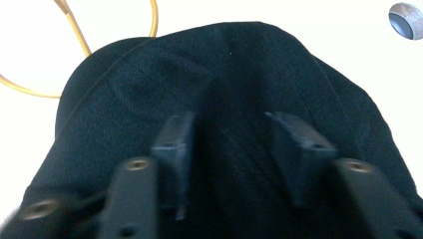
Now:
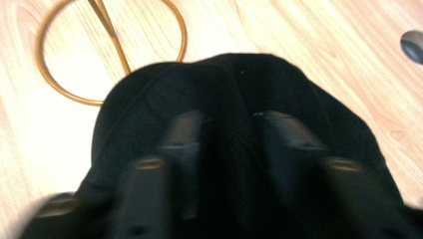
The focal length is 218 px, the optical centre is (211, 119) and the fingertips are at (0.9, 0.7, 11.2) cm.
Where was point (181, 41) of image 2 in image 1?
[152, 14]
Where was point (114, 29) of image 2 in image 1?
[68, 3]
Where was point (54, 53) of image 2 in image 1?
out of view
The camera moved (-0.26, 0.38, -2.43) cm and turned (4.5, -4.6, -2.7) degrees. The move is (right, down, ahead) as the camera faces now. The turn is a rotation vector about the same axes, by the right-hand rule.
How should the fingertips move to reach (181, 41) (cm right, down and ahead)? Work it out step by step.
Match in image 1: (152, 14)
Lens distortion: small
Corrected for the turn = (152, 14) rotated by (-4.5, 4.6, 2.7) degrees = (176, 34)
Parallax in y = 34 − 41 = -7 px, too small to triangulate
Depth ≈ 24.3 cm
Right of the camera = (x − centre x) × depth / focal length = (181 − 211) × 24.3 / 218 = -3.3 cm
Down from the camera = (y − centre y) × depth / focal length = (41 − 119) × 24.3 / 218 = -8.7 cm
From the fingertips = (right, down, depth) − fingertips = (-3.3, -8.7, 24.3) − (0.9, 0.7, 11.2) = (-4.2, -9.4, 13.1) cm
Would the fingertips close on that exact spot? no
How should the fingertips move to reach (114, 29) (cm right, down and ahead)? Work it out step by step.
Match in image 1: (68, 3)
Lens distortion: small
Corrected for the turn = (68, 3) rotated by (-4.5, 4.6, 2.7) degrees = (101, 23)
Parallax in x = 101 − 114 = -13 px
Pixels from centre = 101 − 211 = -110 px
Depth = (focal length × move right − pixels from centre × move ahead) / parallax = (218 × (-0.26) − (-110) × (-2.43)) / (-13) = (-56.68 − 267.3) / (-13) = -323.98 / (-13) = 24.9 cm
Right of the camera ≈ -11.2 cm
Down from the camera ≈ -10.4 cm
From the fingertips = (right, down, depth) − fingertips = (-11.2, -10.4, 24.9) − (0.9, 0.7, 11.2) = (-12.1, -11.1, 13.7) cm
Would the fingertips close on that exact spot? no
